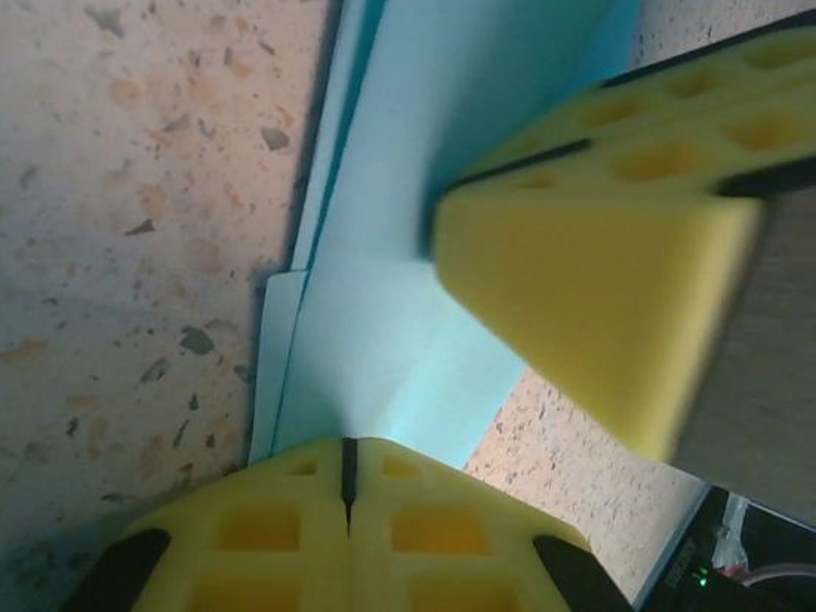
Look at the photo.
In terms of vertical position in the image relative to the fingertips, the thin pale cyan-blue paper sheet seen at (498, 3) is further up.
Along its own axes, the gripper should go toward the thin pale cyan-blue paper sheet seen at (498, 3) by 22 mm to the right and 67 mm up.
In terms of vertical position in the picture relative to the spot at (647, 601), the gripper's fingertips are further up.
